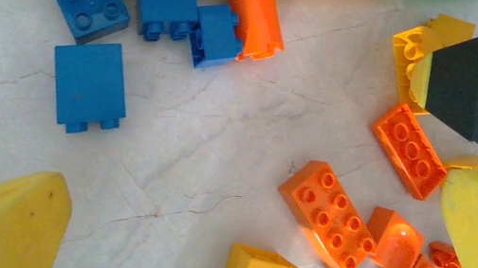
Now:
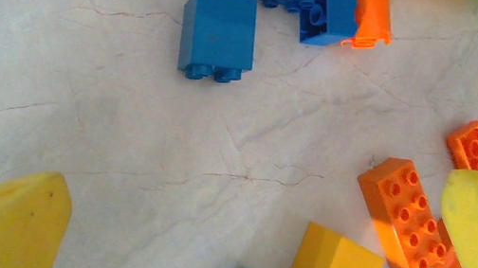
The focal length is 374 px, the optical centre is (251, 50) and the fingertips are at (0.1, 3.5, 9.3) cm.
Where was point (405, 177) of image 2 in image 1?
[320, 181]
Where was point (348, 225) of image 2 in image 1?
[275, 237]
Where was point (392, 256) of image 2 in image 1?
[323, 257]
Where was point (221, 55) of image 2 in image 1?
[89, 109]
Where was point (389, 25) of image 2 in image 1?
[280, 33]
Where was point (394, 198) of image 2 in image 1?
[310, 205]
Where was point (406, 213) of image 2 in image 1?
[325, 216]
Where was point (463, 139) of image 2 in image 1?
[385, 125]
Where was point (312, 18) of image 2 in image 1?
[198, 43]
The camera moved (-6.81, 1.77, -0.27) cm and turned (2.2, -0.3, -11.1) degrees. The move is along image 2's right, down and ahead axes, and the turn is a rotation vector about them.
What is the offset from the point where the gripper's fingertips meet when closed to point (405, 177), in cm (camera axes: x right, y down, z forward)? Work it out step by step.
Match in image 1: (320, 181)
Lens distortion: small
Without the rotation = (320, 181) rotated by (-2.2, 0.3, 11.1) degrees = (295, 209)
Shift in x = 295 − 405 = -110 px
Pixels from centre = 295 − 251 = 44 px
Depth = (focal length × move right − pixels from centre × move ahead) ÷ shift = (374 × (-6.81) − 44 × (-0.27)) ÷ (-110) = (-2546.94 − (-11.88)) ÷ (-110) = -2535.06 ÷ (-110) = 23.0 cm
Right of the camera = (x − centre x) × depth ÷ focal length = (405 − 251) × 23.0 ÷ 374 = 9.5 cm
Down from the camera = (y − centre y) × depth ÷ focal length = (177 − 50) × 23.0 ÷ 374 = 7.8 cm
Offset = (right, down, depth) − fingertips = (9.5, 7.8, 23.0) − (0.1, 3.5, 9.3) = (9.4, 4.3, 13.7) cm
Between the fingers? no
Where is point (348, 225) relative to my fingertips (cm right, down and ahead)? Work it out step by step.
Match in image 1: (275, 237)
Lens distortion: small
Without the rotation = (275, 237) rotated by (-2.2, 0.3, 11.1) degrees = (239, 257)
Shift in x = 239 − 348 = -109 px
Pixels from centre = 239 − 251 = -12 px
Depth = (focal length × move right − pixels from centre × move ahead) ÷ shift = (374 × (-6.81) − (-12) × (-0.27)) ÷ (-109) = (-2546.94 − 3.24) ÷ (-109) = -2550.18 ÷ (-109) = 23.4 cm
Right of the camera ≈ 6.1 cm
Down from the camera ≈ 11.1 cm
Offset = (right, down, depth) − fingertips = (6.1, 11.1, 23.4) − (0.1, 3.5, 9.3) = (6.0, 7.6, 14.1) cm
Between the fingers? no
